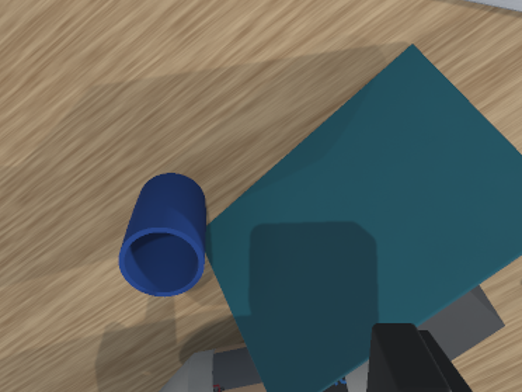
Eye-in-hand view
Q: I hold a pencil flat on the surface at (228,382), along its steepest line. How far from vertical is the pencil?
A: ~21°
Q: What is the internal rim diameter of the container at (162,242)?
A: ~3.5 centimetres
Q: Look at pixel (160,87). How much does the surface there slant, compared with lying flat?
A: ~0°
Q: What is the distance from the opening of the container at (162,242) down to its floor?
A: ~5.5 centimetres
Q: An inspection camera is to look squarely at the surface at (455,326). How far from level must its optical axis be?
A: ~90°
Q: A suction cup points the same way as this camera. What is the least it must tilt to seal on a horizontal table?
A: ~30°
